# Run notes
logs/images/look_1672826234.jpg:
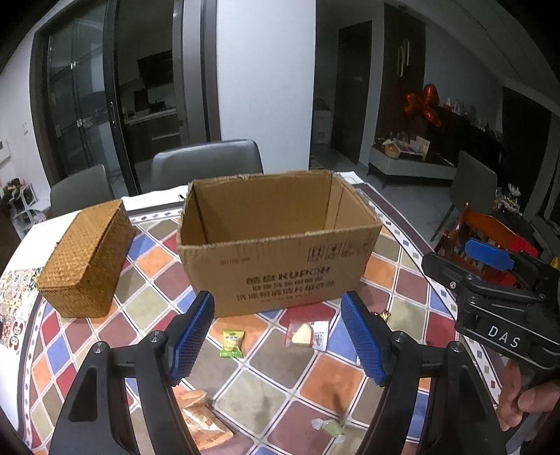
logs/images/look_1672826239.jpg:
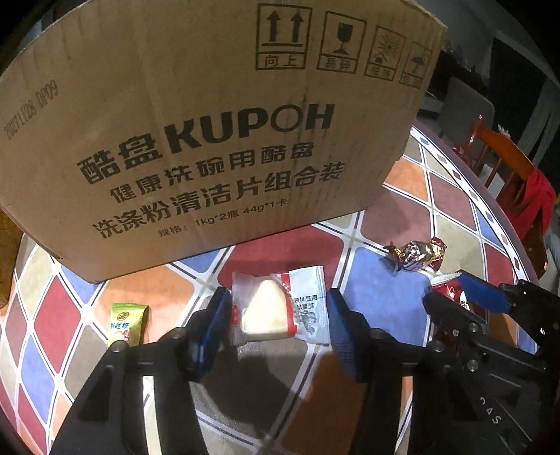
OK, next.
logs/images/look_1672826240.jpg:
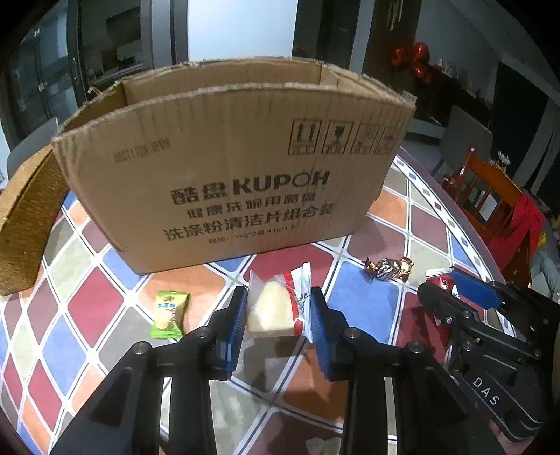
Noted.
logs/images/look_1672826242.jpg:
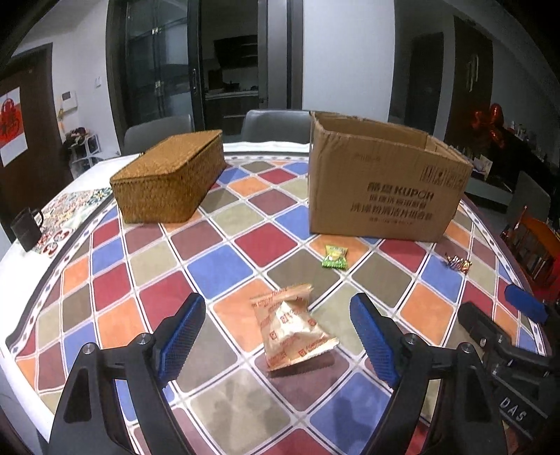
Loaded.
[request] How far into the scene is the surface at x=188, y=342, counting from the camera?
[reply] ~83 millimetres
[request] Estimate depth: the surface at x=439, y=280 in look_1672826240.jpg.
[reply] ~126 millimetres
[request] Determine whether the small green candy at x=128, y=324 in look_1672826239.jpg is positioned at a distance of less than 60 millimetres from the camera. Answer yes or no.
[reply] No
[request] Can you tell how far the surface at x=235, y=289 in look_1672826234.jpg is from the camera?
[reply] ~250 millimetres
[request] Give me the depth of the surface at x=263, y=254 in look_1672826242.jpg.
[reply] ~280 millimetres
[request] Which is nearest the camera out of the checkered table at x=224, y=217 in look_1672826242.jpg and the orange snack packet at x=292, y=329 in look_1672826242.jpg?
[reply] The orange snack packet
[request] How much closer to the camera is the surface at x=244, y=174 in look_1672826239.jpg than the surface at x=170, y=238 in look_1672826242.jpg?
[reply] 215 millimetres
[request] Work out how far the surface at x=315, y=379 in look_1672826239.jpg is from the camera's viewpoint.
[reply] ~99 millimetres
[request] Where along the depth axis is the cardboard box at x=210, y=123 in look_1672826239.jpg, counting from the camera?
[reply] ~63 millimetres
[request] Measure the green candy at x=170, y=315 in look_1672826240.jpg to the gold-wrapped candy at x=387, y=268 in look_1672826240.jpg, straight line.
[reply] ~192 millimetres
